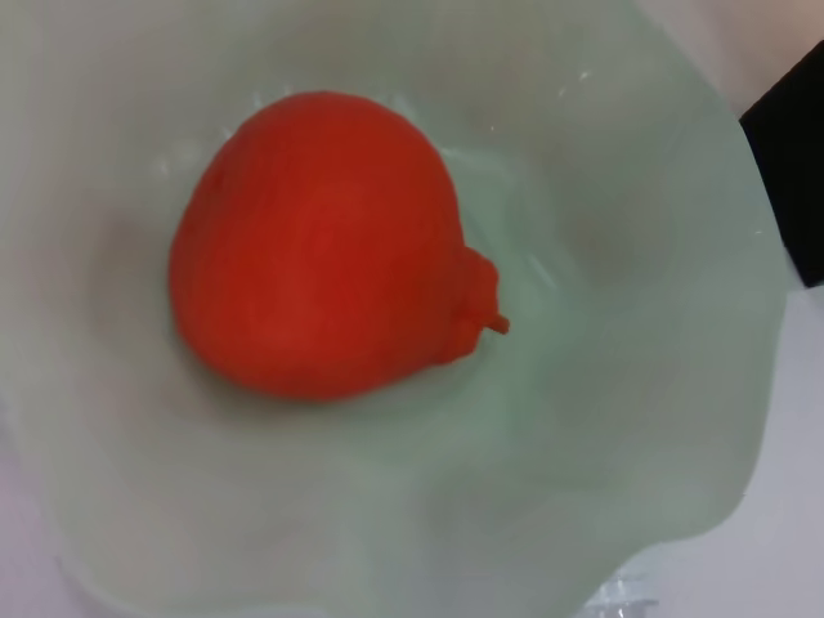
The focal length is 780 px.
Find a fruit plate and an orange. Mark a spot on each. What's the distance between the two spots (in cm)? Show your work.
Fruit plate: pixel (644, 426), depth ≈ 23.3 cm
Orange: pixel (323, 264), depth ≈ 18.1 cm
Offset across the image ≈ 10.0 cm
Depth offset = 23.3 − 18.1 = 5.2 cm
Total distance = √(offset across the image² + depth offset²) = √(10.0² + 5.2²) = 11.3 cm
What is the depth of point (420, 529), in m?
0.22
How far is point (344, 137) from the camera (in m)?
0.19
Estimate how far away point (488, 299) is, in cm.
21.9
